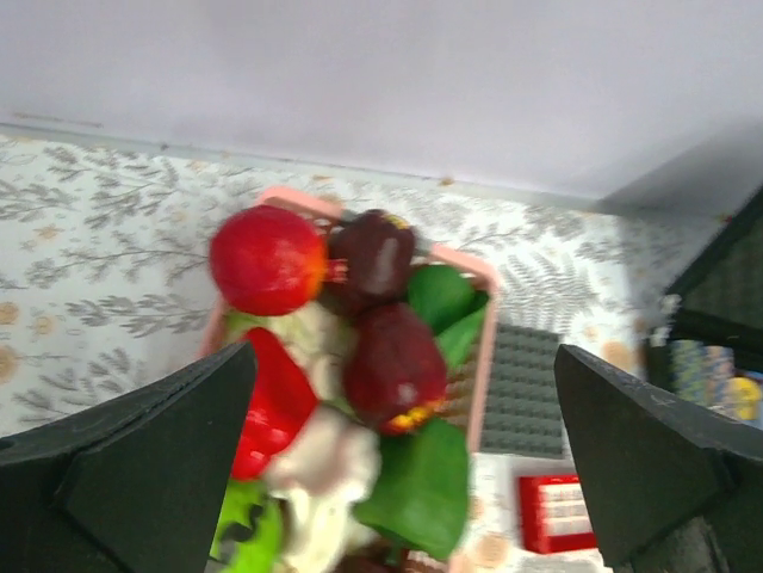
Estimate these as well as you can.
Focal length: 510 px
Q: The red pepper within 100 mm of the fingers' ends?
A: No.
Q: Hey, is the basket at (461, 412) within 160 mm of your fingertips right now?
A: No.
